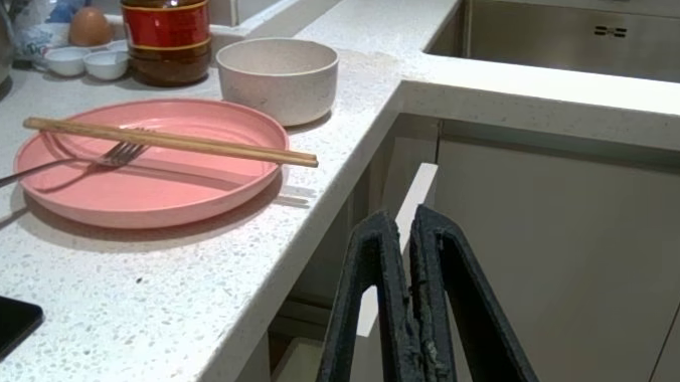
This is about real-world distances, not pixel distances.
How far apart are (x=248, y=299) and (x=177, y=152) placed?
0.659 feet

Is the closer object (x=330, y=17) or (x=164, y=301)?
(x=164, y=301)

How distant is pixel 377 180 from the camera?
0.82 metres

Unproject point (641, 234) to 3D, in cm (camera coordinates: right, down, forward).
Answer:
(36.0, 5.3, 77.8)

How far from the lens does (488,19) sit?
1179 millimetres

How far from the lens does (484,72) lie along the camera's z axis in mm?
794

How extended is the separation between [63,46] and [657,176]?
669mm

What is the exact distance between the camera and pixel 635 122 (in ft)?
2.33

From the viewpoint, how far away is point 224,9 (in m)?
0.74

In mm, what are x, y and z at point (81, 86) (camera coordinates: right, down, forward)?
(-266, -106, 687)

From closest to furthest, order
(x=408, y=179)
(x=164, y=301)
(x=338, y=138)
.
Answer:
(x=164, y=301) → (x=338, y=138) → (x=408, y=179)

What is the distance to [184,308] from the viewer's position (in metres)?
0.37

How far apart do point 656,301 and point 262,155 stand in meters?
0.59

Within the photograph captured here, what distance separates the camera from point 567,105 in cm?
72.4

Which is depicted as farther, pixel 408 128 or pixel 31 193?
pixel 408 128

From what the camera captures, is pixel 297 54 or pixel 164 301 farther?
pixel 297 54

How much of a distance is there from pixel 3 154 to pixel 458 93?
46.6 centimetres

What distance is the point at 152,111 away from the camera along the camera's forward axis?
57.9 cm

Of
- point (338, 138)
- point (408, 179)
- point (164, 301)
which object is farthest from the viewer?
point (408, 179)

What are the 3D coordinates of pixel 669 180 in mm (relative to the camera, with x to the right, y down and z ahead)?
(372, -11, 741)

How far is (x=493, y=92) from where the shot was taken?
0.74 meters

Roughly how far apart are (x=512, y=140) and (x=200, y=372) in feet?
1.79

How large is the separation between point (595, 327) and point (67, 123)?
69.1 cm
